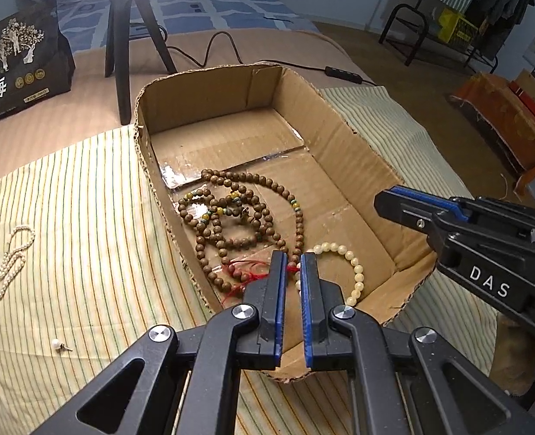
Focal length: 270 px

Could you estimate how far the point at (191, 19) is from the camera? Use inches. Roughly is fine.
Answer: 19
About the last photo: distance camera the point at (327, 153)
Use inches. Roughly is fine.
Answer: 10
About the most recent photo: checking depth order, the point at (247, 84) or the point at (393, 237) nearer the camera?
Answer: point at (393, 237)
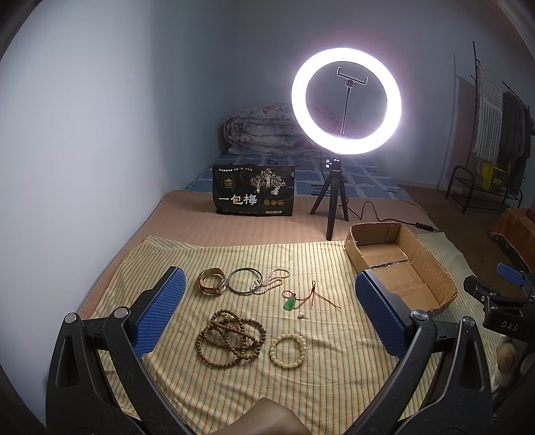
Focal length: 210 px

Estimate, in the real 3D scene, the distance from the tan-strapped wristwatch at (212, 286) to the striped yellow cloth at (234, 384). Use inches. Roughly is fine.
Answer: 8
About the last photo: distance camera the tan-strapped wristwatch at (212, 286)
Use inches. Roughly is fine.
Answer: 15
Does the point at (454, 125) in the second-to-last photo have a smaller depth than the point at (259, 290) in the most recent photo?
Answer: Nope
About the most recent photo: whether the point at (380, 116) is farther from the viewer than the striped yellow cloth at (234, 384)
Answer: Yep
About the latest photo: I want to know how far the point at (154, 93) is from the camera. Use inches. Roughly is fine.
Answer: 21
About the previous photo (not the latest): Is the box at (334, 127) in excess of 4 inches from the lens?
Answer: Yep
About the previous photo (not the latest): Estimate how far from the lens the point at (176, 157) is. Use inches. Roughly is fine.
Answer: 10
